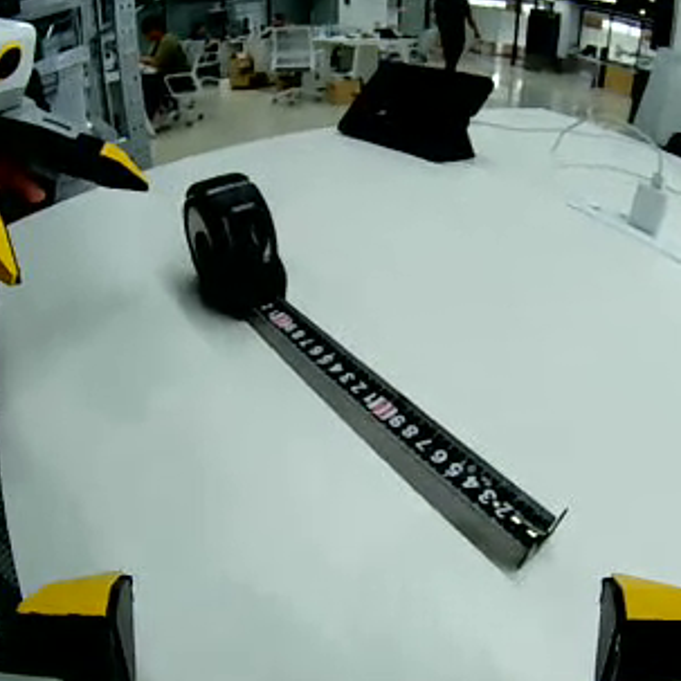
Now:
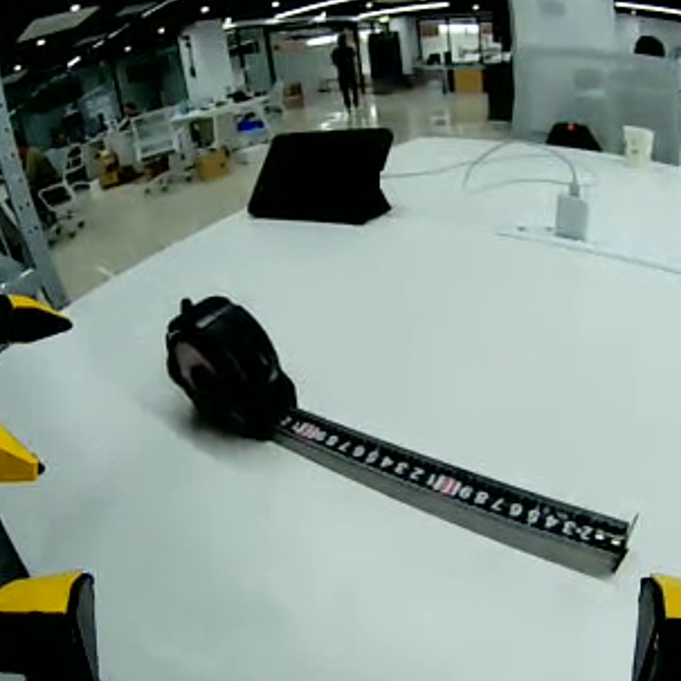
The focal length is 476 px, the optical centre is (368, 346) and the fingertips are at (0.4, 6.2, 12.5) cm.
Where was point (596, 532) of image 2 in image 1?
[515, 513]
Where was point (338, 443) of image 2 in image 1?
[301, 338]
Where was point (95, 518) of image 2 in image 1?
[69, 346]
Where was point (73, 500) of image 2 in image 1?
[57, 328]
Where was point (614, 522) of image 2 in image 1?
[540, 511]
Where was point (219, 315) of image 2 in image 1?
[231, 188]
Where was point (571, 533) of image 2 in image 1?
[487, 504]
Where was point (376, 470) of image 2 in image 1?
[323, 373]
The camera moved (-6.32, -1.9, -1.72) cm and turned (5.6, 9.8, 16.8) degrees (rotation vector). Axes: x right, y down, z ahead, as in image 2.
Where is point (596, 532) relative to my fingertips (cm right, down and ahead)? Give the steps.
In image 1: (515, 513)
Lens distortion: too large to triangulate
Estimated depth: about 20.4 cm
Right of the camera: about 11.3 cm
Down from the camera: about 9.2 cm
Offset = (right, down, depth) - fingertips = (11.3, 9.2, 20.4) - (0.4, 6.2, 12.5) = (10.9, 3.0, 7.9) cm
Would the fingertips close on that exact spot? no
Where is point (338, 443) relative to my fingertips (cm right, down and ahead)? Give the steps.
In image 1: (301, 338)
Lens distortion: small
Without the rotation = (301, 338) rotated by (-5.6, -9.8, -16.8) degrees = (223, 418)
Disparity in x = 223 - 338 = -115 px
Pixels from centre = 223 - 368 = -145 px
Depth = (focal length * move right - pixels from centre * move ahead) / disparity = (476 * (-6.32) - (-145) * (-1.72)) / (-115) = (-3008.32 - 249.4) / (-115) = -3257.72 / (-115) = 28.3 cm
Right of the camera = (x - centre x) * depth / focal length = (338 - 368) * 28.3 / 476 = -1.8 cm
Down from the camera = (y - centre y) * depth / focal length = (443 - 346) * 28.3 / 476 = 5.8 cm
Offset = (right, down, depth) - fingertips = (-1.8, 5.8, 28.3) - (0.4, 6.2, 12.5) = (-2.2, -0.4, 15.8) cm
Would the fingertips close on that exact spot? no
